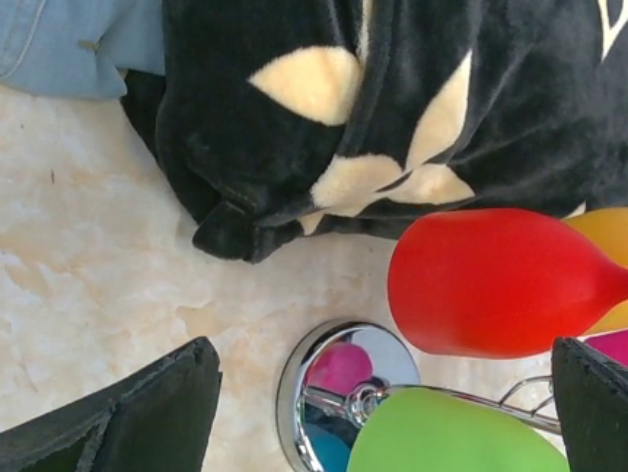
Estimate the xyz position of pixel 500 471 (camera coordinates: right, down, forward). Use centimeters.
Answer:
(7.7, 9.8, 22.3)

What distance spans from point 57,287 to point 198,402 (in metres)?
0.270

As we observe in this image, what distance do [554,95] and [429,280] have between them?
0.218m

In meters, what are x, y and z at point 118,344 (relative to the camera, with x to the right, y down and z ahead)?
(-0.127, 0.072, 0.385)

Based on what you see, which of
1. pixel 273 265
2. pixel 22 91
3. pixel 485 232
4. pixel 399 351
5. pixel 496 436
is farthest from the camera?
pixel 399 351

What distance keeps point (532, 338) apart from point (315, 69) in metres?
0.189

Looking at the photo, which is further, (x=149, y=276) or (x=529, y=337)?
(x=149, y=276)

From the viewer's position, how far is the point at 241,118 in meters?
0.339

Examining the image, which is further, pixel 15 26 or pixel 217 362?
pixel 15 26

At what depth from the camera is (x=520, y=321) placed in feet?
0.802

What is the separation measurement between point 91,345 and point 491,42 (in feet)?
1.062

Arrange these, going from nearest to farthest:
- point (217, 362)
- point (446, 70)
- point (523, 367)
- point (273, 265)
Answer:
point (217, 362) → point (446, 70) → point (273, 265) → point (523, 367)

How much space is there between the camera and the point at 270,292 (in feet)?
1.497

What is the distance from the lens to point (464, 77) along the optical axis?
0.360 m

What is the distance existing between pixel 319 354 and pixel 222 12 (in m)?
0.256

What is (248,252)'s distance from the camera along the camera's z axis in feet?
1.288

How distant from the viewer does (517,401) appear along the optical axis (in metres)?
0.614

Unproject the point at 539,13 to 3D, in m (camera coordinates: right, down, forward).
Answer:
(0.155, -0.153, 0.385)

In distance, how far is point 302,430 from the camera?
43.3cm

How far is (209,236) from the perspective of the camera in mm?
390

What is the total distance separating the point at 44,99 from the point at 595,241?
35.3 cm

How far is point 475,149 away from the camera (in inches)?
16.10

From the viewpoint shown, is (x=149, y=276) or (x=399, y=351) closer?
(x=149, y=276)
